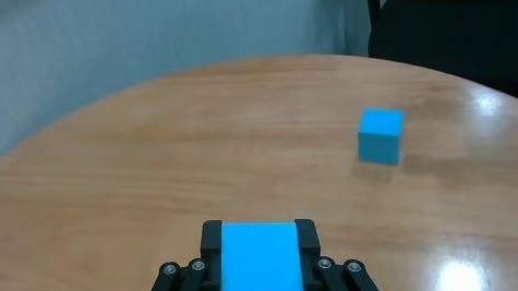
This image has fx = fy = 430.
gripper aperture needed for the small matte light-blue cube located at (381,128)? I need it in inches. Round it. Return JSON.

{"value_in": 1}

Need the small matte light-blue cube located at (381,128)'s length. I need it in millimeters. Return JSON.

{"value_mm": 41}

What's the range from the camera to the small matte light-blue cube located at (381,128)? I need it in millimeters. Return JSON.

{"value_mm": 318}

